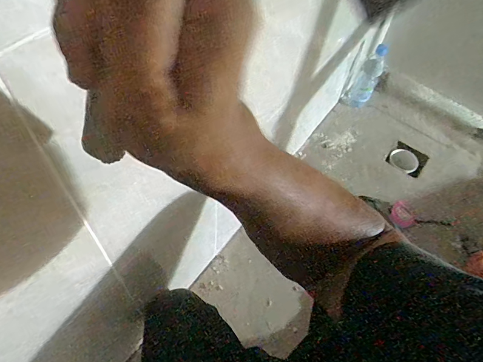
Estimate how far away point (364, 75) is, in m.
1.165
